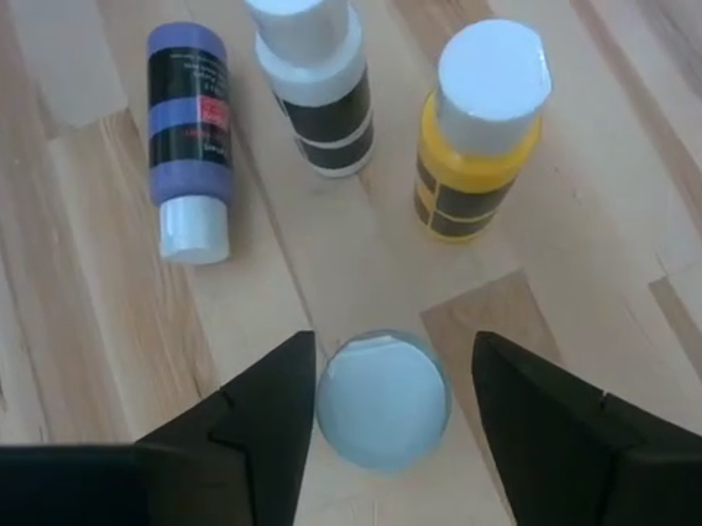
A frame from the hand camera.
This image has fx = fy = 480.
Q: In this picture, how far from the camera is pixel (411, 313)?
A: 19.7 centimetres
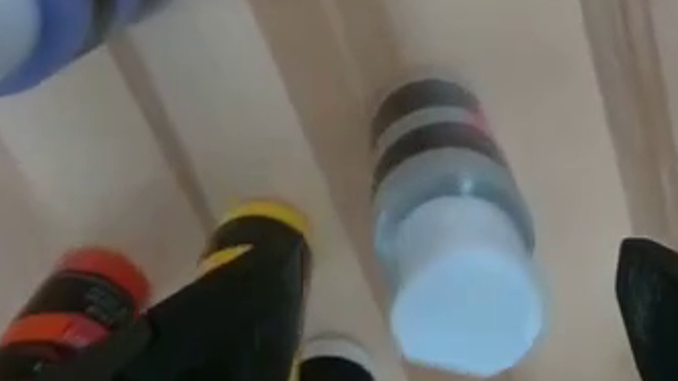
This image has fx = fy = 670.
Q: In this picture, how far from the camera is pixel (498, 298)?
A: 11.2 centimetres
